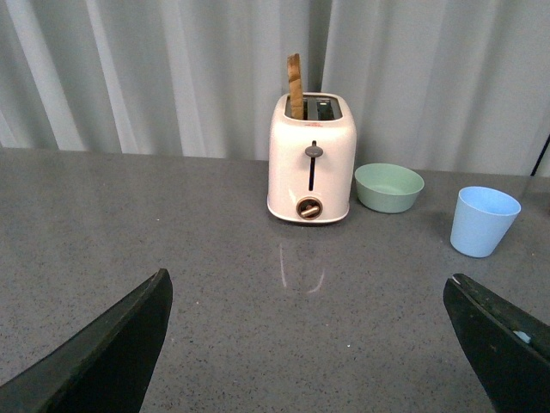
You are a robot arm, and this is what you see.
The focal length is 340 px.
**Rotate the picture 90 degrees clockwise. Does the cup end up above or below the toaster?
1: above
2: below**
2

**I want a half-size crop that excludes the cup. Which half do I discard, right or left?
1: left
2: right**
2

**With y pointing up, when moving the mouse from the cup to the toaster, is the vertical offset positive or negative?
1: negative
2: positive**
2

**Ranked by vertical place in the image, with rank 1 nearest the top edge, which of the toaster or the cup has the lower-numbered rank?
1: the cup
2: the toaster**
2

